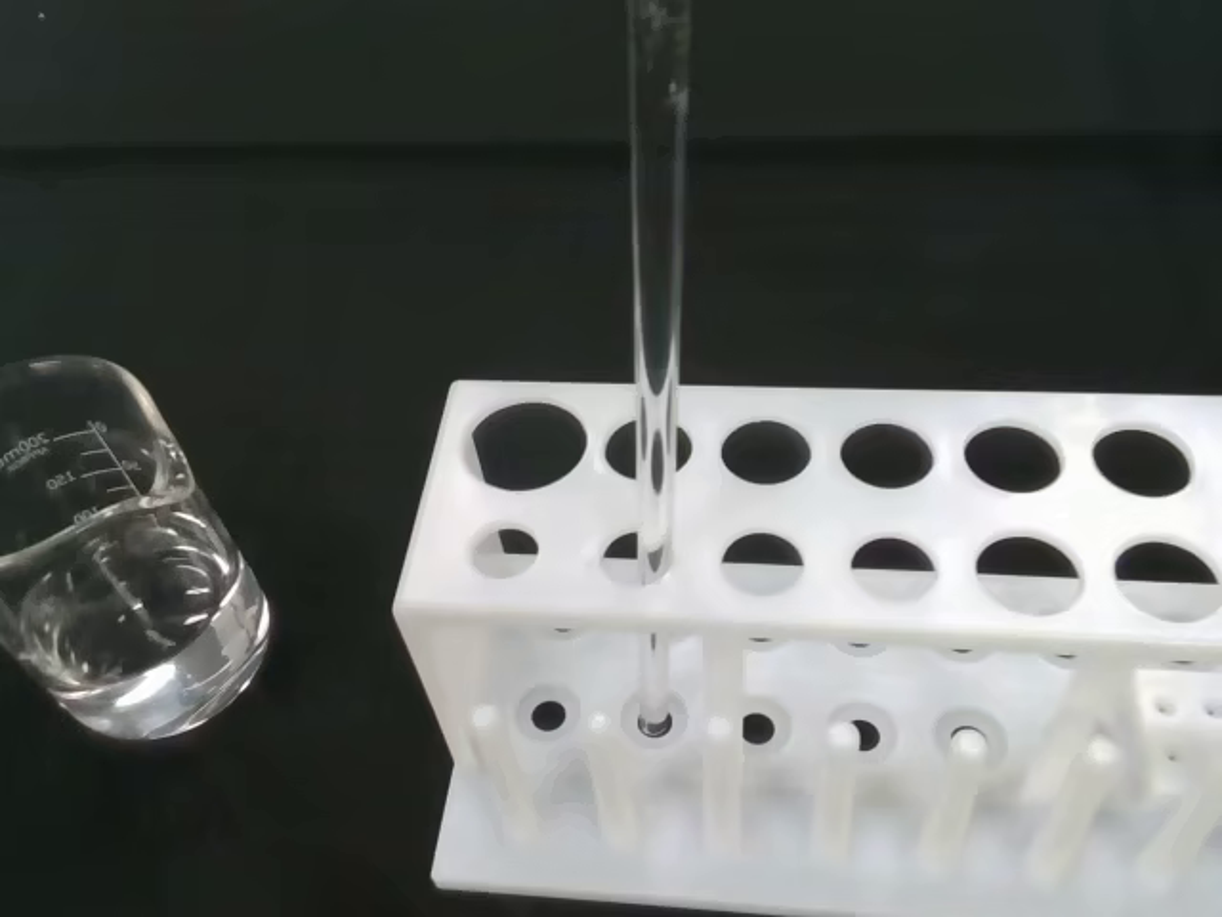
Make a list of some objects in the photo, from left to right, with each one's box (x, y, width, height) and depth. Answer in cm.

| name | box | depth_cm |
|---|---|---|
| glass beaker | [0, 357, 269, 382] | 31.0 |
| white test tube rack | [395, 382, 827, 535] | 33.5 |
| glass test tube | [628, 0, 63, 736] | 15.6 |

